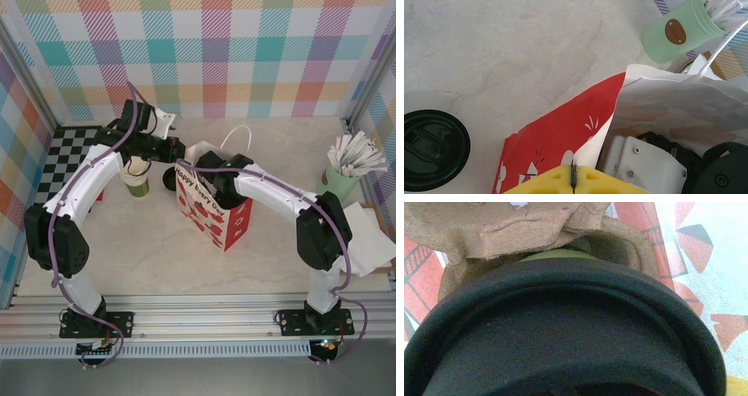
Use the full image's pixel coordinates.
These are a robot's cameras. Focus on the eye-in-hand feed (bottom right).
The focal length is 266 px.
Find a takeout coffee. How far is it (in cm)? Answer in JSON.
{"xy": [560, 342], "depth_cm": 5.3}
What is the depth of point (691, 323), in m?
0.063
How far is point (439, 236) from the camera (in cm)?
10.3
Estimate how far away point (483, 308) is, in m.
0.065
